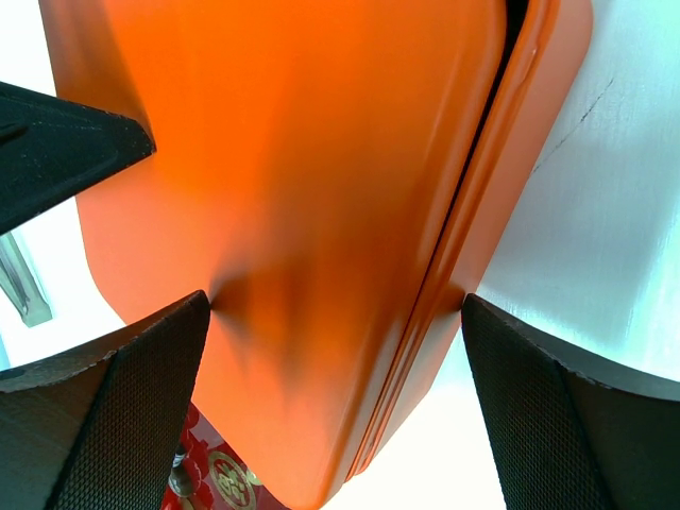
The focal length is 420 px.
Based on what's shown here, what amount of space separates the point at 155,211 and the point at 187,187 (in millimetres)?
26

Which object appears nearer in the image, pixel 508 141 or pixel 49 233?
pixel 508 141

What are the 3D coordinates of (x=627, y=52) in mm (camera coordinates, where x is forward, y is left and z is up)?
(115, -80, 56)

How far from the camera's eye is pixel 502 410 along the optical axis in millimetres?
114

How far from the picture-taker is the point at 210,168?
0.13 m

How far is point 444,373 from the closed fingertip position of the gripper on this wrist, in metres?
0.07

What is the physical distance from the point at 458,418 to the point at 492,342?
76 millimetres

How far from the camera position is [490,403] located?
4.84 inches

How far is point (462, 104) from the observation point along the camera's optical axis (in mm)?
80

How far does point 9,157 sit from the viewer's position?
121 mm

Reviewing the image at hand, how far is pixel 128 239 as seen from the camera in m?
0.18

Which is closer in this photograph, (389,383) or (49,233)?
(389,383)

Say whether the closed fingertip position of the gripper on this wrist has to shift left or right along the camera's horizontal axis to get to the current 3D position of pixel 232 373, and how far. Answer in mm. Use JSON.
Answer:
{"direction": "left", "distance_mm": 37}

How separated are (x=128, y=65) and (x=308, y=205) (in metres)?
0.09

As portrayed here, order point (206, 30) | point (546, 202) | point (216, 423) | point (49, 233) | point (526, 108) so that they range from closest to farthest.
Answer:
point (526, 108)
point (206, 30)
point (546, 202)
point (216, 423)
point (49, 233)

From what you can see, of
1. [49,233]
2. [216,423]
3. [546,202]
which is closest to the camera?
[546,202]

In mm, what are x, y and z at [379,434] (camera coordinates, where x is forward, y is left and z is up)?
(138, -13, -60)

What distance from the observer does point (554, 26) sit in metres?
0.08

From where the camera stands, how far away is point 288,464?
145 mm

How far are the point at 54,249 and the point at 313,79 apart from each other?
43.2 centimetres

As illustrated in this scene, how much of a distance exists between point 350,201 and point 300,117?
24mm

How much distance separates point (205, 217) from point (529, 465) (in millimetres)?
116

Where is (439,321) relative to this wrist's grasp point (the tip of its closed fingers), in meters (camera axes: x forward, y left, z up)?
(-0.023, -0.033, -0.002)

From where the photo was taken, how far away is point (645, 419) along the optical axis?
0.06 m

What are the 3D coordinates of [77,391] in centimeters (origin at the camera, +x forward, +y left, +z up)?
(7.6, 4.9, -2.5)

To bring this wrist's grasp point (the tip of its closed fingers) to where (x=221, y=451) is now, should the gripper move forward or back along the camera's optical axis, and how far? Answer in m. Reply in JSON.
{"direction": "forward", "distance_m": 0.169}

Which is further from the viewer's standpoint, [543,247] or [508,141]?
[543,247]
